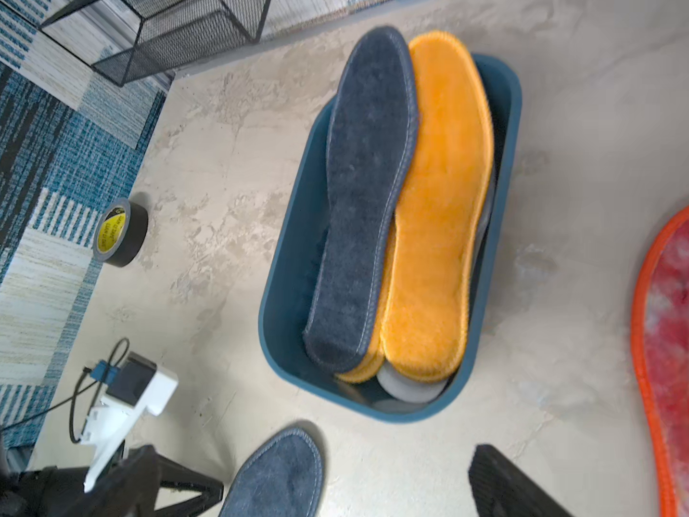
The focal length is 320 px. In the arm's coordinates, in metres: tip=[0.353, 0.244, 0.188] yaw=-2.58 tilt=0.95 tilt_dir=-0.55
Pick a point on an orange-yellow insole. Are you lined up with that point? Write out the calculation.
Orange-yellow insole: pixel (425, 322)
Going straight down, the gripper lands at: (446, 436)
Gap right in the picture ≈ 0.000 m
Gap up in the picture ≈ 0.073 m
Picture right, in the arm's axes = (cos(yaw), sin(yaw)) = (cos(-2.58), sin(-2.58)) = (-0.846, -0.533)
Picture up, in the arm's axes = (-sin(yaw), cos(yaw)) = (0.533, -0.846)
Move = gap right × picture right + gap up × picture up = 0.000 × (-0.846, -0.533) + 0.073 × (0.533, -0.846) = (0.039, -0.062) m
Goal = tip + move = (0.353, 0.244) + (0.039, -0.062) = (0.392, 0.182) m
Distance to move = √(0.039² + (-0.062)²) = 0.073 m
Lined up (within 0.02 m)? 0.073 ≥ 0.02, so no
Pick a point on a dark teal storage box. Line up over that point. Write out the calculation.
Dark teal storage box: pixel (300, 246)
Going straight down, the gripper lands at: (446, 436)
Gap right in the picture ≈ -0.098 m
Gap up in the picture ≈ 0.148 m
Picture right, in the arm's axes = (cos(yaw), sin(yaw)) = (cos(-2.58), sin(-2.58)) = (-0.846, -0.533)
Picture up, in the arm's axes = (-sin(yaw), cos(yaw)) = (0.533, -0.846)
Move = gap right × picture right + gap up × picture up = -0.098 × (-0.846, -0.533) + 0.148 × (0.533, -0.846) = (0.162, -0.073) m
Goal = tip + move = (0.353, 0.244) + (0.162, -0.073) = (0.515, 0.171) m
Distance to move = √(0.162² + (-0.073)²) = 0.178 m
Lined up already (within 0.02 m)? 0.178 ≥ 0.02, so no
